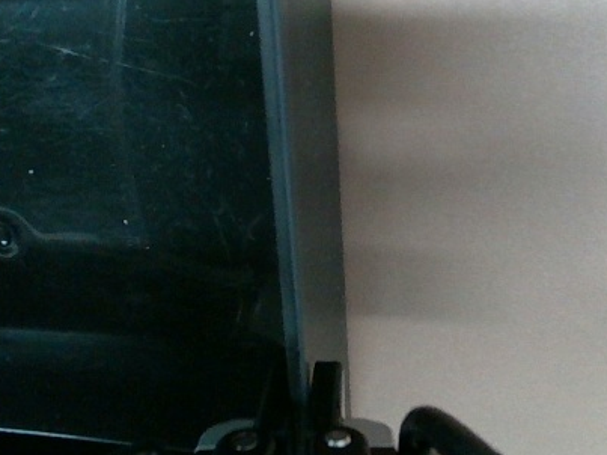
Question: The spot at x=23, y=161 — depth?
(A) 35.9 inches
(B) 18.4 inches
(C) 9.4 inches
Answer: C

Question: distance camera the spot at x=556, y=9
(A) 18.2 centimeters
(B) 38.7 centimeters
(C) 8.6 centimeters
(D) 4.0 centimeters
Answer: A

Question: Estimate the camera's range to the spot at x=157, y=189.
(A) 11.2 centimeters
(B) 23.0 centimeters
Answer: B

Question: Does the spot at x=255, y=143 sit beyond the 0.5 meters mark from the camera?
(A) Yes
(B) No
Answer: B

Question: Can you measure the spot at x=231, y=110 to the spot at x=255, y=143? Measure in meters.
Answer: 0.015 meters

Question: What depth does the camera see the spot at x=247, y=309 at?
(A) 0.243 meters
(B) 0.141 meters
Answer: A

